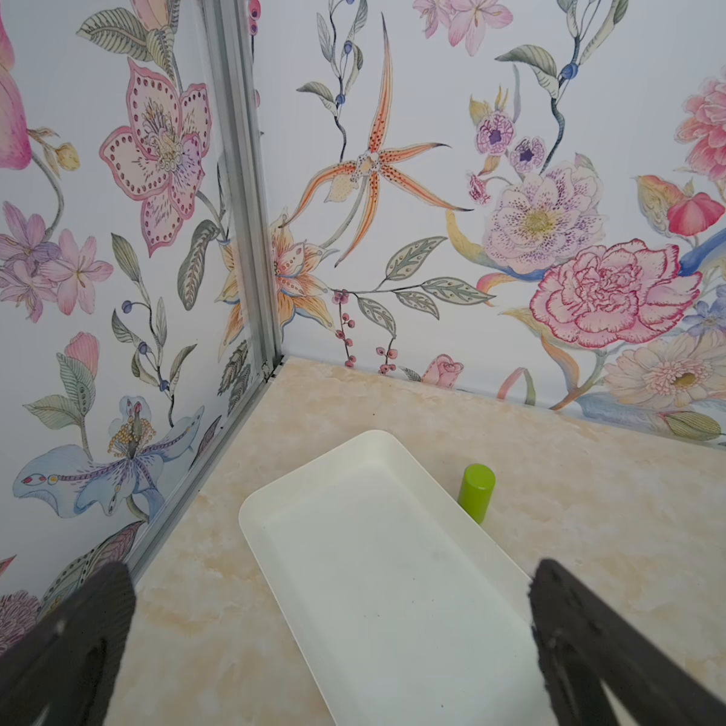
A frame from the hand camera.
If the gripper and the small green cylinder at pixel x=478, y=485 were listed in the camera's left-to-right order, would the small green cylinder at pixel x=478, y=485 come last?
yes

Nudging the small green cylinder at pixel x=478, y=485 sideways with fingers on its right side in the camera's view: toward the gripper or away from the gripper?
toward the gripper

